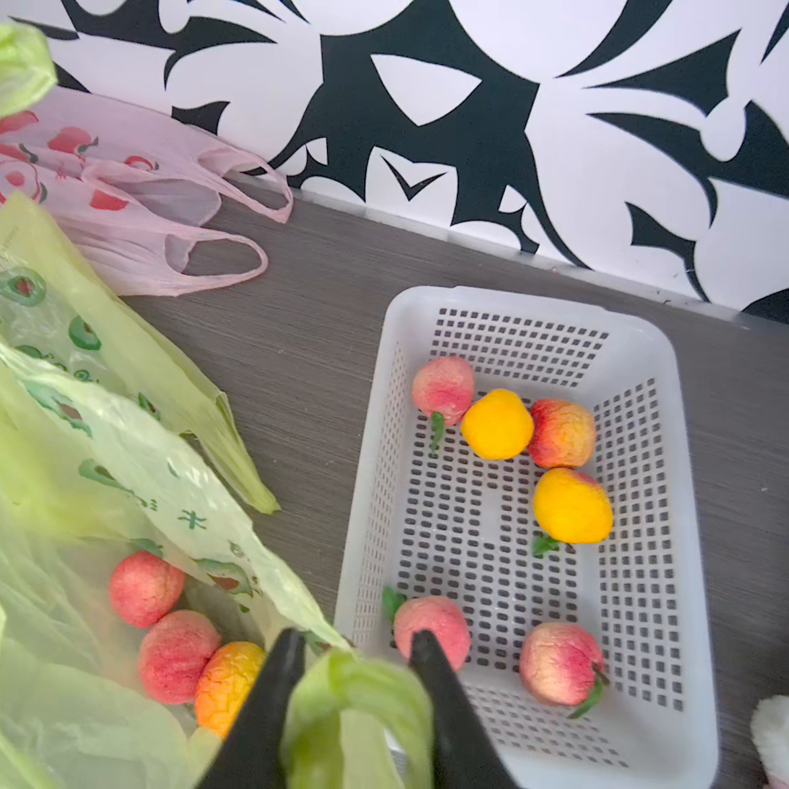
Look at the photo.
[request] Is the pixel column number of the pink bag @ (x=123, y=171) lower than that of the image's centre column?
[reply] yes
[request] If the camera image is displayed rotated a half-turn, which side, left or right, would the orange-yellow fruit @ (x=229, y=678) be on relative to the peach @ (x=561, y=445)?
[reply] right
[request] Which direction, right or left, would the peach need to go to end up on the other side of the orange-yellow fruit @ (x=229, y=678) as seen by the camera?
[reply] left
